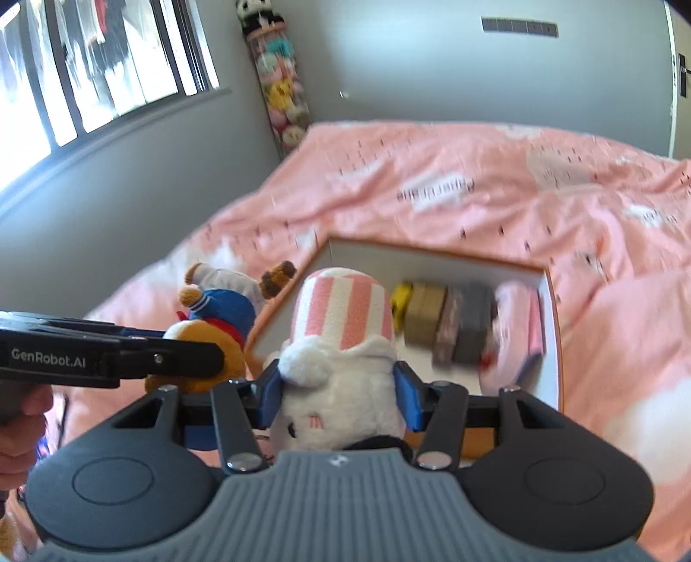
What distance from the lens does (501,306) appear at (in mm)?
349

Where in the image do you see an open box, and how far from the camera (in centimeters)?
[551,302], 30.3 centimeters

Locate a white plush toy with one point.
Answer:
(341,380)

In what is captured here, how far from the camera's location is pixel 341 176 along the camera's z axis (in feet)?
2.672

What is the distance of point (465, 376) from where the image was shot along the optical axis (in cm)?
37.8

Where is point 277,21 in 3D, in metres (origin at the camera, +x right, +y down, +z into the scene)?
(-0.402, -1.710, 1.498)

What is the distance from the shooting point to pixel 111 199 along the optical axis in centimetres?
112.9

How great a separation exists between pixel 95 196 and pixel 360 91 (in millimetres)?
1627

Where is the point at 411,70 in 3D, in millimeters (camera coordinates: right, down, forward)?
(415, -1298, 1557)

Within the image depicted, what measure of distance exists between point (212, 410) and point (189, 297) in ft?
0.391

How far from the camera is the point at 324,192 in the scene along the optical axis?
2.466 feet

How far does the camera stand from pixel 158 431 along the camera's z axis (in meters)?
0.062

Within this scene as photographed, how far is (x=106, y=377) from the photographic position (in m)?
0.106

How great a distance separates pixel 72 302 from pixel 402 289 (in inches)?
53.81

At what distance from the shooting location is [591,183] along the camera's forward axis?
24.48 inches

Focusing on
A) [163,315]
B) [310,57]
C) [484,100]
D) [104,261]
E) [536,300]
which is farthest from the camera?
[310,57]

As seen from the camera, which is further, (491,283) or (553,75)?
(553,75)

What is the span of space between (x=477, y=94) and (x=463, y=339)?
5.759ft

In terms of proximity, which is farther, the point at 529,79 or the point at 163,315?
the point at 529,79
